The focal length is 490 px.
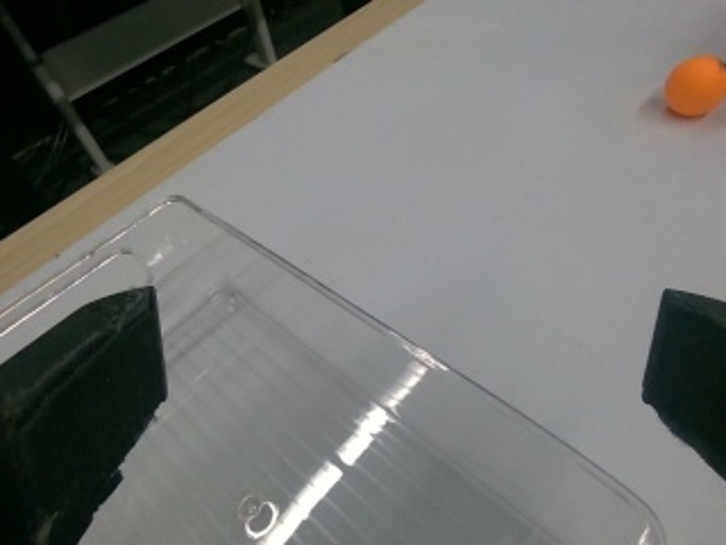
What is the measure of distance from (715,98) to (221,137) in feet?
1.351

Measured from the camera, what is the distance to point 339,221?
35.4cm

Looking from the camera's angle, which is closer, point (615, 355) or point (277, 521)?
point (277, 521)

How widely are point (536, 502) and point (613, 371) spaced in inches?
3.15

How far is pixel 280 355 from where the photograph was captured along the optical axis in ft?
0.936

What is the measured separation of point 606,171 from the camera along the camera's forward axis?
345 mm

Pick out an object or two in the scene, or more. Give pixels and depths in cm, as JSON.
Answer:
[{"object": "ball", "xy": [697, 87], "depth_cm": 34.1}, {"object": "tray", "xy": [334, 398], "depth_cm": 26.3}]

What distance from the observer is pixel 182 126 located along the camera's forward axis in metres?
0.520

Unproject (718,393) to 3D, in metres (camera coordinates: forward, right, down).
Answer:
(0.073, 0.053, 0.018)

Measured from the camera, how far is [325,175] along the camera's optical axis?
392 millimetres

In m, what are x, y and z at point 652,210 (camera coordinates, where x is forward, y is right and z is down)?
(0.316, 0.186, -0.040)

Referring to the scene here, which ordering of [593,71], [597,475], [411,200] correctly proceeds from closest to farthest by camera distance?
[597,475]
[411,200]
[593,71]

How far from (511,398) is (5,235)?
1490 mm

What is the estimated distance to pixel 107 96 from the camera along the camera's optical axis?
189.3cm

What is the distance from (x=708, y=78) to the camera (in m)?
0.337

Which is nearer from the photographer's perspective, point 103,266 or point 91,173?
point 103,266

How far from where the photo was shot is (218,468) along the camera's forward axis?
24.7 cm

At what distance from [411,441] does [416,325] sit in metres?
0.069
